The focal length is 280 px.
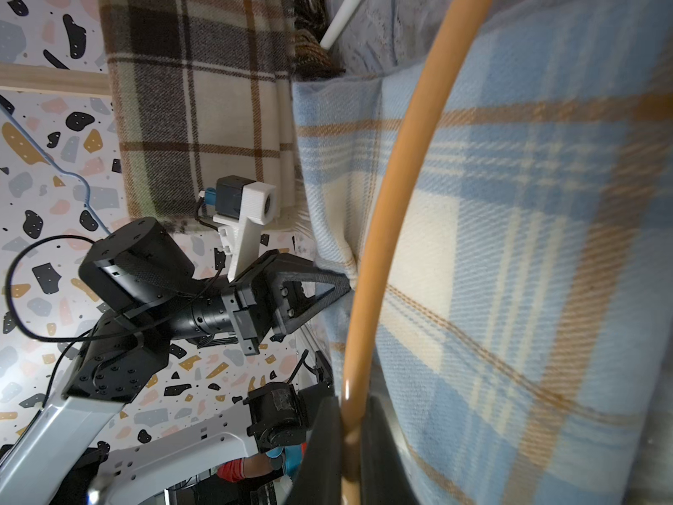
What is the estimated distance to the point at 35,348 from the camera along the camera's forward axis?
61.0 cm

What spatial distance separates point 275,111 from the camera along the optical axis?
1.165 feet

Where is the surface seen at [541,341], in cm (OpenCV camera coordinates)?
(8.1, 3.3, 10.7)

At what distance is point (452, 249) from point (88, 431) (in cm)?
40.7

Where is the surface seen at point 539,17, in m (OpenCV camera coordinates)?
(0.068, -0.073, 0.090)

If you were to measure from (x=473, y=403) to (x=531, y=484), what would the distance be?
3.7 cm

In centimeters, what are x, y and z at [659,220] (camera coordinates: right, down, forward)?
(9.4, -0.9, 7.6)

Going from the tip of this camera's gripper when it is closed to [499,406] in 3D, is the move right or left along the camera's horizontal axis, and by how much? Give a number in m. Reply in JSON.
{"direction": "right", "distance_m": 0.072}

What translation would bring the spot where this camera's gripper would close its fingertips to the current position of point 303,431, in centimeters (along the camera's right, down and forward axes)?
(-5.7, 21.7, 36.2)

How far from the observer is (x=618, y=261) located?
0.275 feet

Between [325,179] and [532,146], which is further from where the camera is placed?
[325,179]

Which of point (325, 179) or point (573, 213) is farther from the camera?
point (325, 179)

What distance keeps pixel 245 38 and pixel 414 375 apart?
1.220ft

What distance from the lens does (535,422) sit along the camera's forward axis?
0.119 metres

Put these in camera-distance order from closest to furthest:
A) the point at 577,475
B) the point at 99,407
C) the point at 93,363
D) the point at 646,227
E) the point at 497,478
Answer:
the point at 646,227, the point at 577,475, the point at 497,478, the point at 93,363, the point at 99,407

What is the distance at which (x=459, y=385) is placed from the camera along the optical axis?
147 mm

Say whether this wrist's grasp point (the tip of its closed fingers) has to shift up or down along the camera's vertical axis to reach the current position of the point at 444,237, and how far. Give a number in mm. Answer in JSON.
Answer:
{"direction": "up", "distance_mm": 57}

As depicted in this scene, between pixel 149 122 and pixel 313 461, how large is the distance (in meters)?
0.359

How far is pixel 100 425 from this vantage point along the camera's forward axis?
31.2cm

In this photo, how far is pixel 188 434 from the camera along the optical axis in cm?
43.5

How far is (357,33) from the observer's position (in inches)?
11.99

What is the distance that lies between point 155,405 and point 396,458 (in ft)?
2.814

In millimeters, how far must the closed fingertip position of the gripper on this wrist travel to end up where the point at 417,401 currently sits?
92

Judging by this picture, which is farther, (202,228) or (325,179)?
(202,228)

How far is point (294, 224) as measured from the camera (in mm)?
402

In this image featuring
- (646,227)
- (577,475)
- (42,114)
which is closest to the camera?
(646,227)

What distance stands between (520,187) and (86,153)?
0.726 meters
